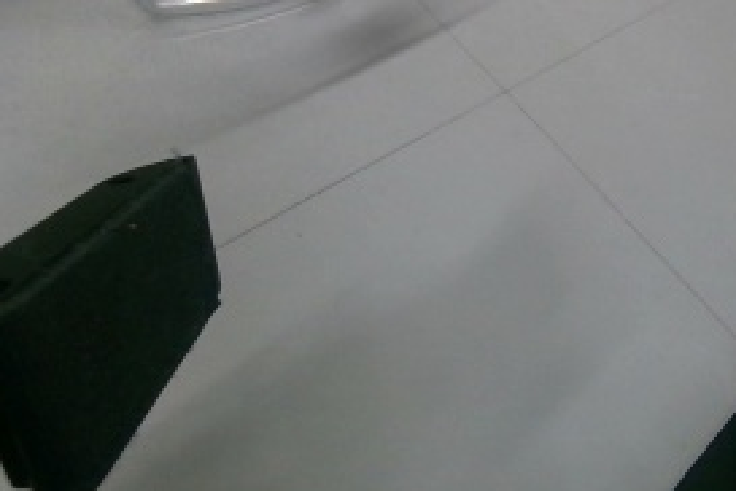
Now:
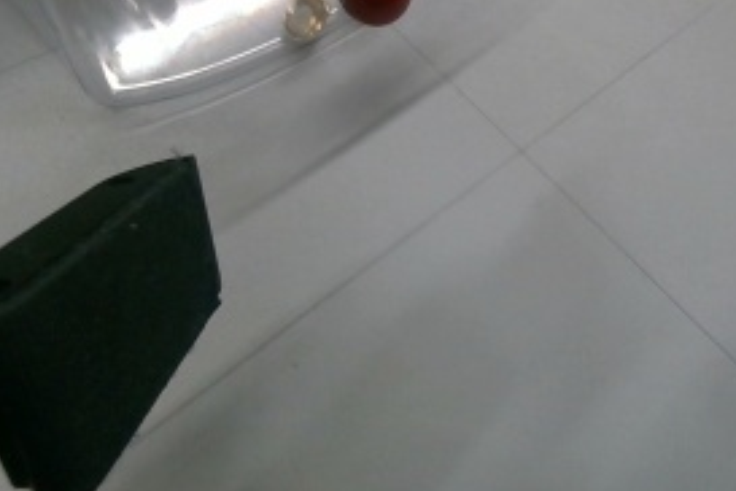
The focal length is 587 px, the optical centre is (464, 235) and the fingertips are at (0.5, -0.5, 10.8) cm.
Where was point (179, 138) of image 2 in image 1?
[210, 51]
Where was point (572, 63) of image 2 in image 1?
[555, 28]
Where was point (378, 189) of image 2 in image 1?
[380, 108]
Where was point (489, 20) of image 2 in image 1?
out of view
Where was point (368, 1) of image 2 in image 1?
out of view
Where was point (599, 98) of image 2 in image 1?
[577, 58]
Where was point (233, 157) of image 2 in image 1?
[256, 69]
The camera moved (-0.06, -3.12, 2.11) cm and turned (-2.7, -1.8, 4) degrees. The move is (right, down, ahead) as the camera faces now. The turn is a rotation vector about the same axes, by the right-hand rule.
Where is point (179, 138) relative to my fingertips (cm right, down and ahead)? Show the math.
In image 1: (210, 51)
Lens distortion: small
Corrected for the turn = (210, 51) rotated by (2.7, 1.8, -4) degrees = (215, 41)
Parallax in y = 41 - 138 = -97 px
Pixels from centre = 41 - 235 = -194 px
Depth = (focal length * move down - pixels from centre * move ahead) / parallax = (587 * (-3.12) - (-194) * 2.11) / (-97) = (-1831.44 - (-409.34)) / (-97) = -1422.1 / (-97) = 14.7 cm
Right of the camera = (x - centre x) * depth / focal length = (179 - 464) * 14.7 / 587 = -7.1 cm
Down from the camera = (y - centre y) * depth / focal length = (138 - 235) * 14.7 / 587 = -2.4 cm
From the fingertips = (right, down, depth) - fingertips = (-7.1, -2.4, 14.7) - (0.5, -0.5, 10.8) = (-7.6, -1.9, 3.9) cm
Would closing now pinch that exact spot? no
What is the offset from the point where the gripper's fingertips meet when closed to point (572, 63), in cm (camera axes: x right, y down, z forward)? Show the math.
In image 1: (555, 28)
Lens distortion: small
Corrected for the turn = (555, 28) rotated by (2.7, 1.8, -4) degrees = (560, -11)
Parallax in y = -11 - 63 = -74 px
Pixels from centre = -11 - 235 = -246 px
Depth = (focal length * move down - pixels from centre * move ahead) / parallax = (587 * (-3.12) - (-246) * 2.11) / (-74) = (-1831.44 - (-519.06)) / (-74) = -1312.38 / (-74) = 17.7 cm
Right of the camera = (x - centre x) * depth / focal length = (572 - 464) * 17.7 / 587 = 3.3 cm
Down from the camera = (y - centre y) * depth / focal length = (63 - 235) * 17.7 / 587 = -5.2 cm
From the fingertips = (right, down, depth) - fingertips = (3.3, -5.2, 17.7) - (0.5, -0.5, 10.8) = (2.8, -4.7, 6.9) cm
Would closing now pinch that exact spot? no
